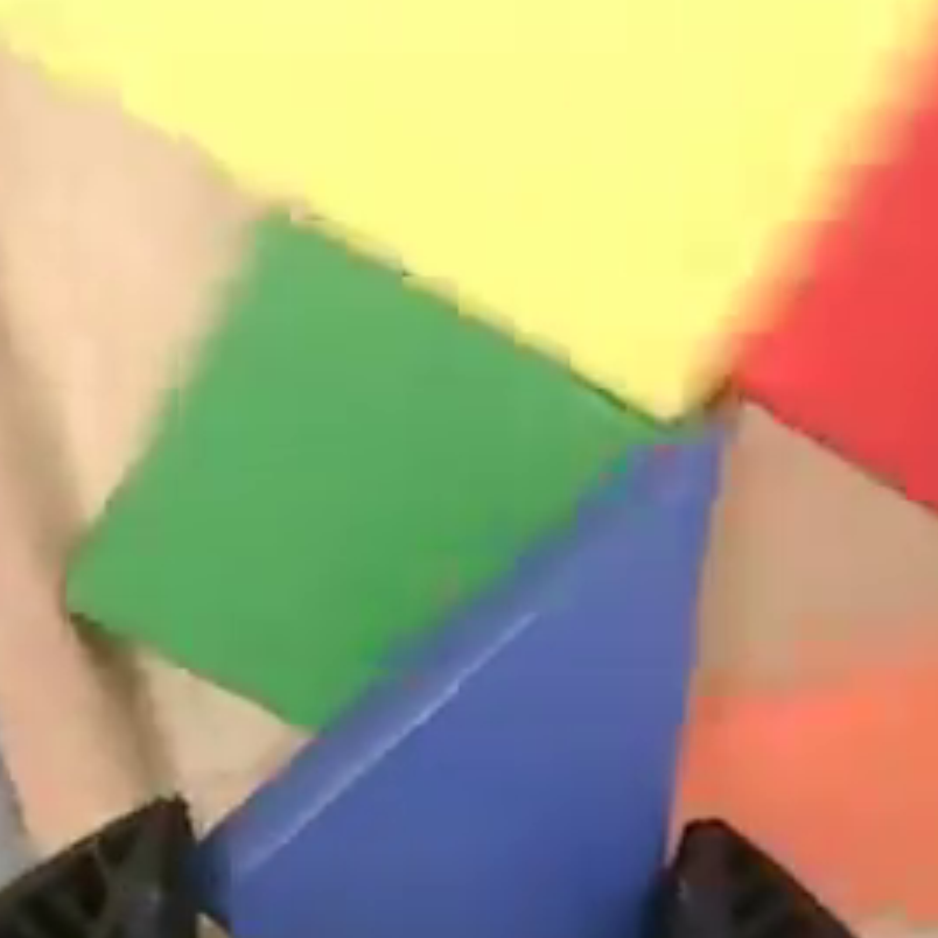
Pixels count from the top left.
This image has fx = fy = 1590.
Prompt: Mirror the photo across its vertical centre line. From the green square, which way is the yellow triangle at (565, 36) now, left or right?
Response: left

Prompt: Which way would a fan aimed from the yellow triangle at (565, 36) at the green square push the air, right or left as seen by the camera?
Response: left

